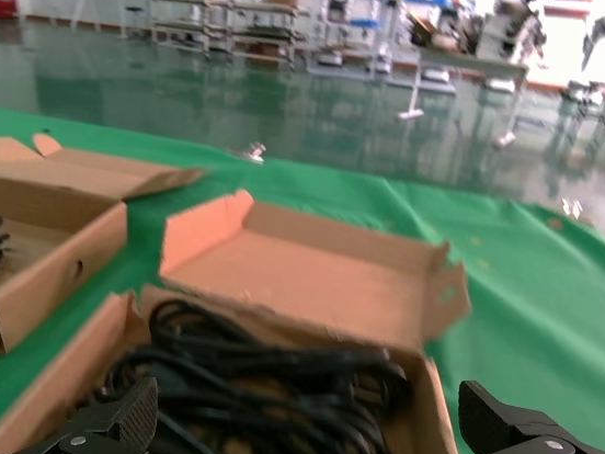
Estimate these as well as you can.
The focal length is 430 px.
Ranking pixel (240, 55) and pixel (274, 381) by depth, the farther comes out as pixel (240, 55).
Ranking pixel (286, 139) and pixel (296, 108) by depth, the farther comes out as pixel (296, 108).
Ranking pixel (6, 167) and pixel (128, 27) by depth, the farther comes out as pixel (128, 27).
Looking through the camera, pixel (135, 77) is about 13 feet away.
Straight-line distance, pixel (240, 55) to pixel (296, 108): 6 feet.
